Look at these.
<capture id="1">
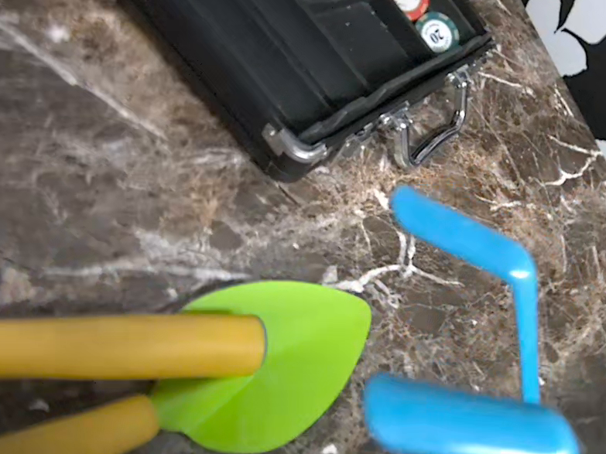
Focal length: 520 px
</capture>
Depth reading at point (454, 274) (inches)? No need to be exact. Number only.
14
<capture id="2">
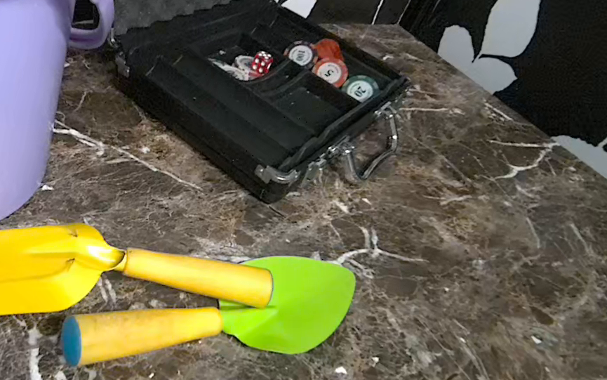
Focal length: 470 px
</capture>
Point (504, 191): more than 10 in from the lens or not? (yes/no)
Yes
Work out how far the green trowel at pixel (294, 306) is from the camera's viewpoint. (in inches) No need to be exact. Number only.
13
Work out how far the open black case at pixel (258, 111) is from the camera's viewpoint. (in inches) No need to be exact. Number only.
19
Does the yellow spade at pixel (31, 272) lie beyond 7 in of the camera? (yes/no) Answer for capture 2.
Yes
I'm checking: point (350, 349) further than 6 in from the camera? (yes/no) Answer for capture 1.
Yes
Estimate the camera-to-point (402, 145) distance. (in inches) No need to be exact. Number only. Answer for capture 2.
23
